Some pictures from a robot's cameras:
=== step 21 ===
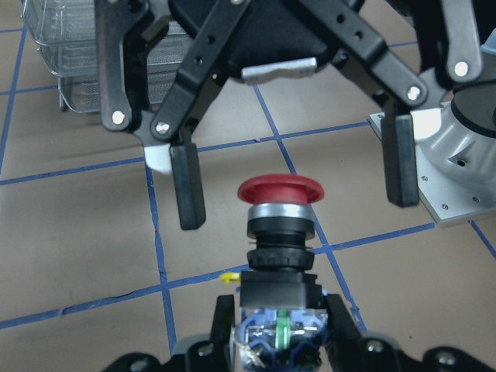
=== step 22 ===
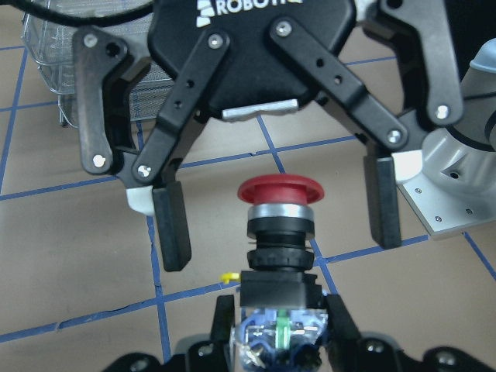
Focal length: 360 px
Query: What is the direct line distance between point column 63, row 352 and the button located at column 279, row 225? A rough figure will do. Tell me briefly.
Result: Straight line: 432 millimetres.
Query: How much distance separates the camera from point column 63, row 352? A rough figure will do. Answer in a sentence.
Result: It's about 445 millimetres away.
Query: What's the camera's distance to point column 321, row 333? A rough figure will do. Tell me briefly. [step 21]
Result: Close to 132 millimetres.
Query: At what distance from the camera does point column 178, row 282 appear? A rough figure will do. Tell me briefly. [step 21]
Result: About 488 millimetres from the camera.
